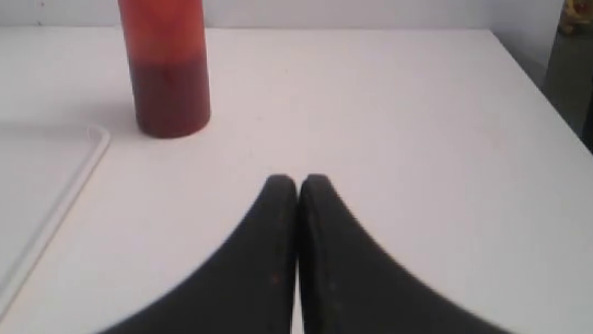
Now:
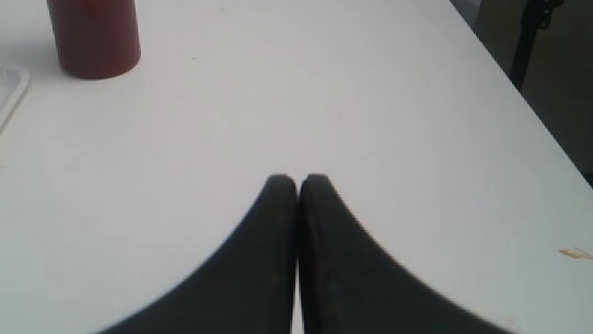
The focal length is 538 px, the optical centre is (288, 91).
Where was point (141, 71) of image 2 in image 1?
[211, 131]
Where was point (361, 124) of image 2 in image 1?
[427, 189]
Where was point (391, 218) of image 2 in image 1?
[460, 290]
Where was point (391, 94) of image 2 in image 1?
[456, 159]
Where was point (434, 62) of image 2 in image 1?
[501, 126]
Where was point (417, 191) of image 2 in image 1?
[487, 261]
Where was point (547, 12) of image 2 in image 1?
out of view
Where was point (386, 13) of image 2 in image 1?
[450, 75]
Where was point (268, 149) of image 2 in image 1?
hidden
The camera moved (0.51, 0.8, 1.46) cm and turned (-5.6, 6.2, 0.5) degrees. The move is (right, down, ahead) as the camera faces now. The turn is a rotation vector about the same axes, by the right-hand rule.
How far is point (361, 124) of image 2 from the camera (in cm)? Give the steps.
Match in image 1: (427, 189)
Lens distortion: small
Corrected for the turn = (427, 189) rotated by (5.6, -6.2, -0.5) degrees = (366, 133)
Parallax in y = 133 - 124 = 9 px, too small to triangulate
Estimated depth ≈ 44.1 cm
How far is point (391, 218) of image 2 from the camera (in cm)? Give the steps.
Match in image 1: (460, 290)
Lens distortion: small
Corrected for the turn = (460, 290) rotated by (5.6, -6.2, -0.5) degrees = (395, 226)
Parallax in y = 226 - 218 = 8 px, too small to triangulate
Estimated depth ≈ 35.7 cm
